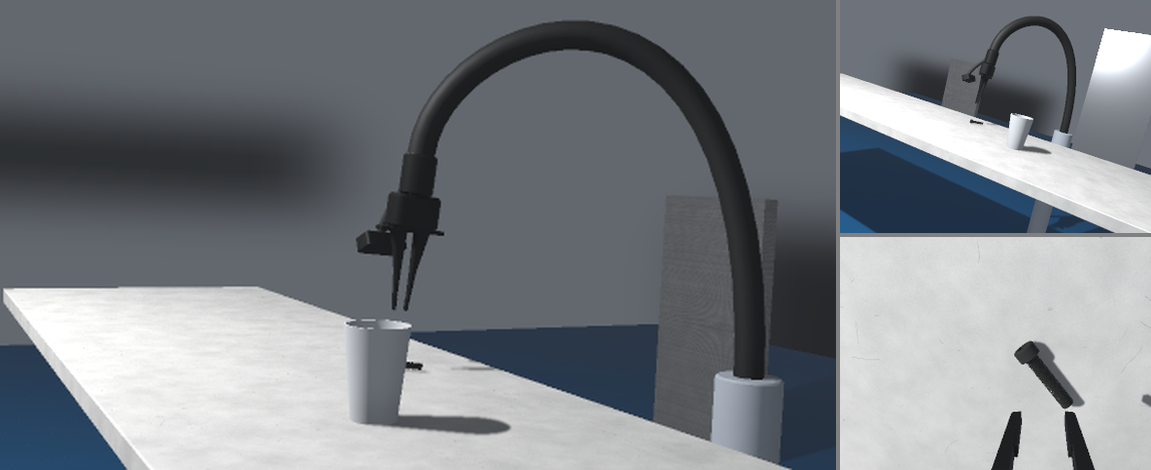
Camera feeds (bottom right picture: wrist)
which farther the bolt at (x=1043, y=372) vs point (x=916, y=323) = point (x=916, y=323)
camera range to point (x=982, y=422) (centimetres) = 20.2
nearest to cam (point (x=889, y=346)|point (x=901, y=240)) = point (x=901, y=240)
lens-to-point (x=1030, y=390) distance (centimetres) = 18.1
